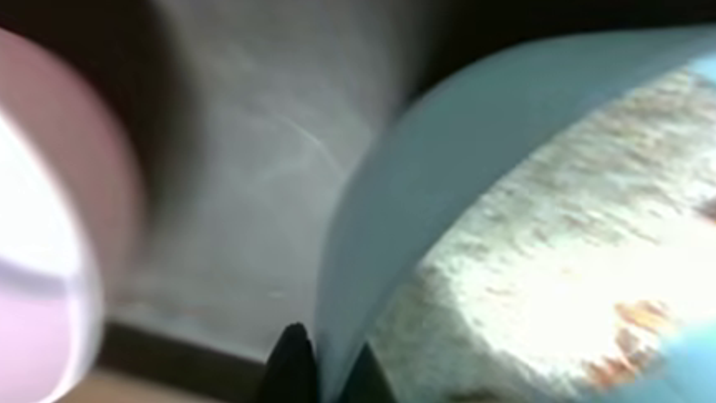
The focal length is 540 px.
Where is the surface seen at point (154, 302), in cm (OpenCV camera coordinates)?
(-7.1, 3.6, 18.6)

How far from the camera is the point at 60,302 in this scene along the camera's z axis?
0.569ft

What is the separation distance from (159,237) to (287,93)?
0.07 meters

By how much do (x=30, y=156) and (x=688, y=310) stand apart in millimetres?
154

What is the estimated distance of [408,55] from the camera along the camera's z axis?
13.4 centimetres

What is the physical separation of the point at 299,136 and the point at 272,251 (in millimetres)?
40

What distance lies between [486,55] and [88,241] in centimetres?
10.4

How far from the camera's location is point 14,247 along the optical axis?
0.18m

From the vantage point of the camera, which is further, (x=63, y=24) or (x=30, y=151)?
(x=63, y=24)

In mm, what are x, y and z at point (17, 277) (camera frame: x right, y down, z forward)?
(-120, 27, 180)

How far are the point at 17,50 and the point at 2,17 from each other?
0.84 inches

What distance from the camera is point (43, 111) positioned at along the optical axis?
0.392 feet

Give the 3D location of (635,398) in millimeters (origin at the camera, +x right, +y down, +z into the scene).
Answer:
(67, 48, 140)

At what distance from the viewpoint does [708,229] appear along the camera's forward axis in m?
0.13

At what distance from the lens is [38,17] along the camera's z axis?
143 millimetres

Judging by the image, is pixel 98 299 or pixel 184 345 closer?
pixel 98 299

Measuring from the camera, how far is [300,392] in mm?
73

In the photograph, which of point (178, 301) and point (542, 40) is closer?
point (542, 40)

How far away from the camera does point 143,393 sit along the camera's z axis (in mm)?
208

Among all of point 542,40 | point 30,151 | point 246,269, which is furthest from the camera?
point 246,269

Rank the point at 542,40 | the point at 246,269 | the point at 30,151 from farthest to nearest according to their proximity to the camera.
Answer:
the point at 246,269 > the point at 542,40 > the point at 30,151

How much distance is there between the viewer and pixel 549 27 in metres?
0.13

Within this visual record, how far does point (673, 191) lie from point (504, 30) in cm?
5.1
